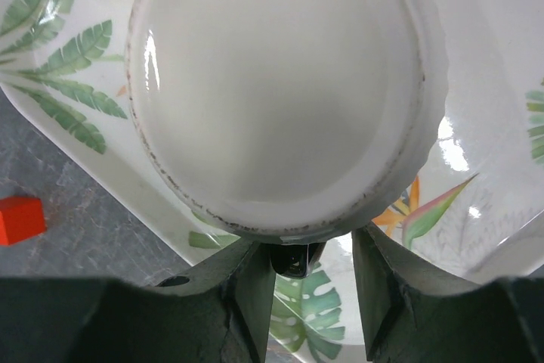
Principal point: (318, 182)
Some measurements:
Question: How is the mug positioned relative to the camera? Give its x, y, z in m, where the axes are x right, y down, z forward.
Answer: (-0.008, -0.015, 0.079)

